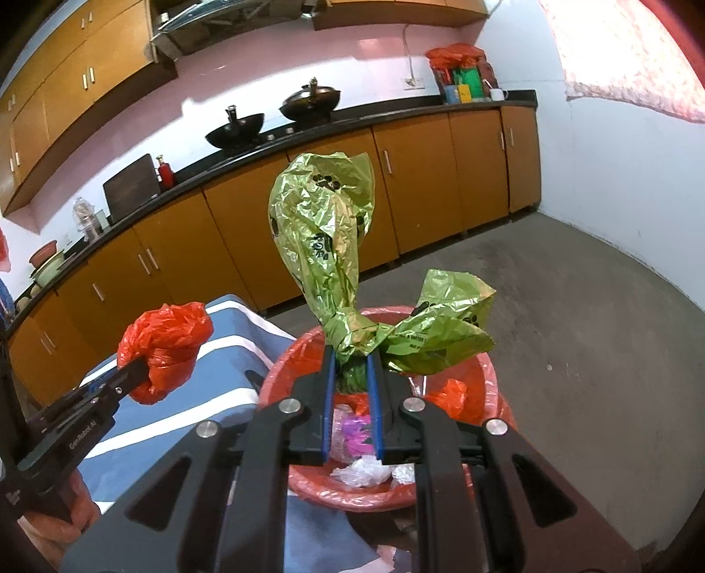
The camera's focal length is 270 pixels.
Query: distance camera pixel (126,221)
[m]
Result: 0.851 m.
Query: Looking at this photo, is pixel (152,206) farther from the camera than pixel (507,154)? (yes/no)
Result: no
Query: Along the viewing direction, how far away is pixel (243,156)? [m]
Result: About 0.923 m from the camera.
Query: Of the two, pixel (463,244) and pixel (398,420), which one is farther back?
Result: Pixel (463,244) is more distant.
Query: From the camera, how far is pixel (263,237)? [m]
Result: Its depth is about 1.104 m.
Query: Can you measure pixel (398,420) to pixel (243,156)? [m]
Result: approx 1.110 m
